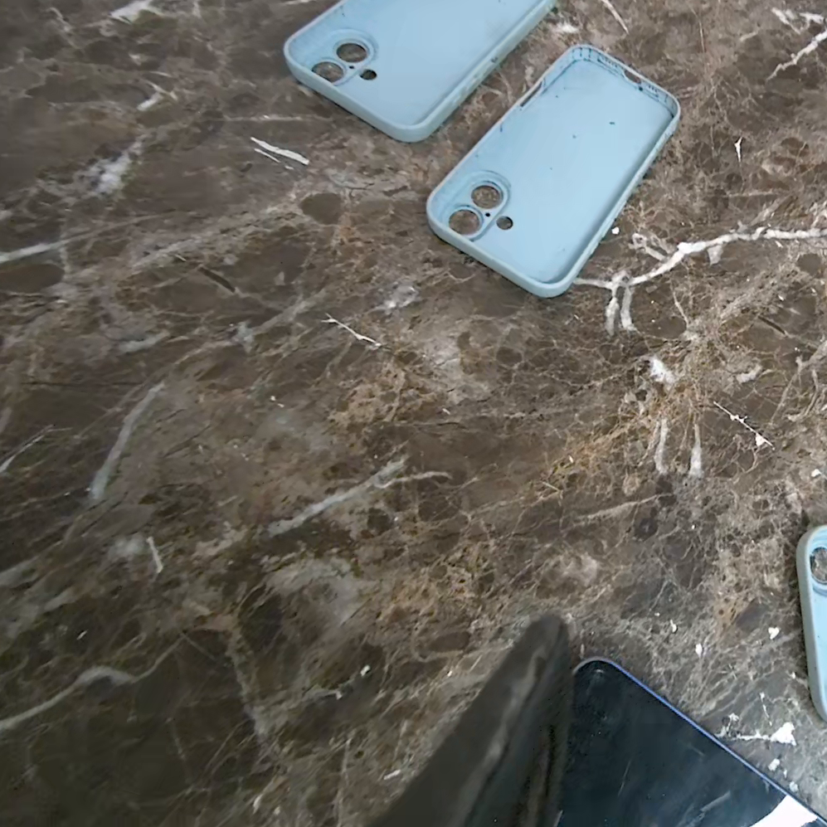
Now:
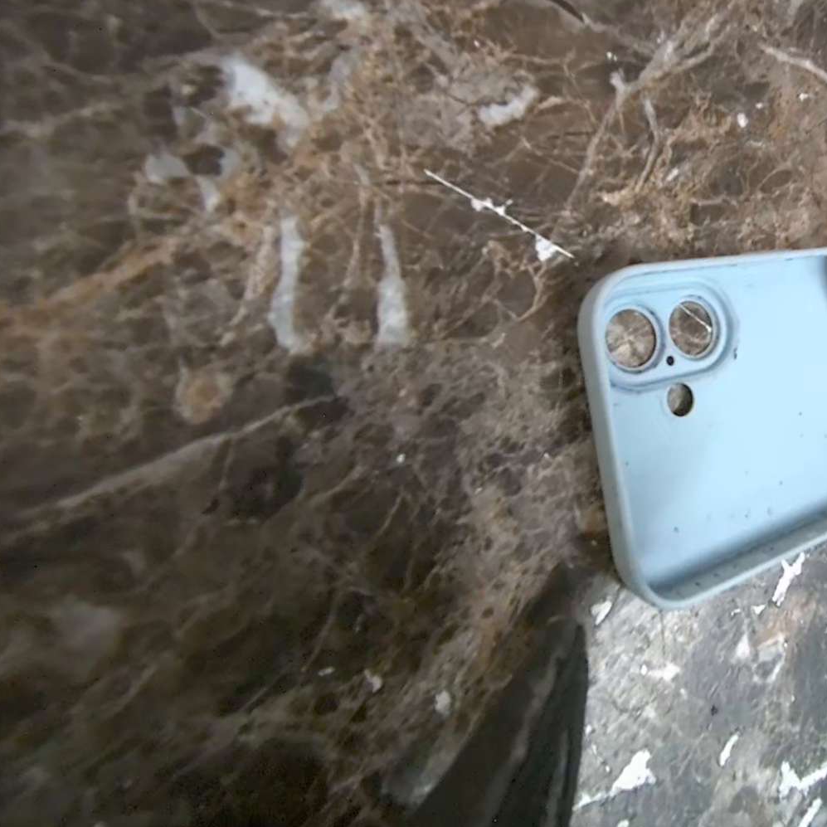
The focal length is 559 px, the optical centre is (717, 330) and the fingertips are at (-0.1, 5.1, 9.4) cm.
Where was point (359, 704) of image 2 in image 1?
[665, 635]
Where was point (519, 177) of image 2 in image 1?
[751, 406]
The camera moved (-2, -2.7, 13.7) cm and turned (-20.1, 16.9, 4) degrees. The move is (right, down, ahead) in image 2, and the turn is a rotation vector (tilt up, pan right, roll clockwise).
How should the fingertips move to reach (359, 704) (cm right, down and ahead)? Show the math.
Match in image 1: (665, 635)
Lens distortion: small
Without the rotation = (665, 635) rotated by (20.1, -16.9, -4) degrees = (519, 432)
Disparity in y = 432 − 704 = -272 px
Pixels from centre = 432 − 330 = 102 px
Depth = (focal length × move down − pixels from centre × move ahead) / disparity = (559 × (-2.7) − 102 × 13.7) / (-272) = (-1509.3 − 1397.4) / (-272) = -2906.7 / (-272) = 10.7 cm
Right of the camera ≈ -6.9 cm
Down from the camera ≈ 6.7 cm
Offset = (right, down, depth) − fingertips = (-6.9, 6.7, 10.7) − (-0.1, 5.1, 9.4) = (-6.8, 1.6, 1.3) cm
If I closed now, would that point be between the fingertips? no
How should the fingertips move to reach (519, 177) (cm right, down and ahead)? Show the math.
Match in image 1: (751, 406)
Lens distortion: small
Without the rotation = (751, 406) rotated by (20.1, -16.9, -4) degrees = (580, 209)
Disparity in x = 580 − 519 = 61 px
Pixels from centre = 580 − 717 = -137 px
Depth = (focal length × move right − pixels from centre × move ahead) / disparity = (559 × (-2) − (-137) × 13.7) / 61 = (-1118 − (-1876.9)) / 61 = 758.9 / 61 = 12.4 cm
Right of the camera ≈ -4.4 cm
Down from the camera ≈ -3.2 cm
Offset = (right, down, depth) − fingertips = (-4.4, -3.2, 12.4) − (-0.1, 5.1, 9.4) = (-4.3, -8.3, 3.0) cm
If I closed now, would that point be between the fingertips? no
